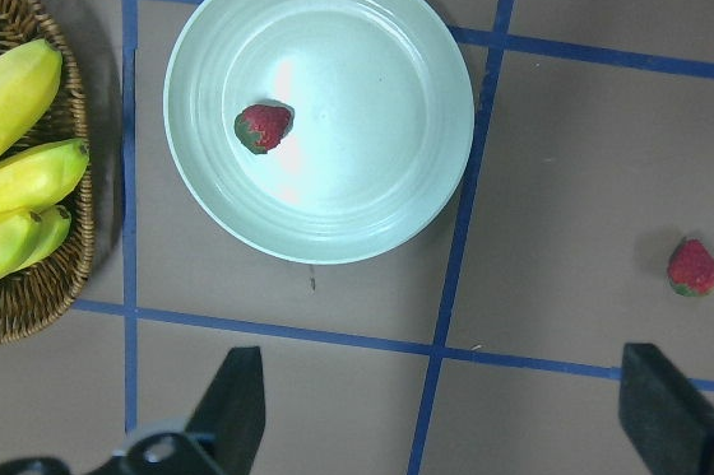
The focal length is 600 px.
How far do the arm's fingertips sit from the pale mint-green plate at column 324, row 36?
27.5 centimetres

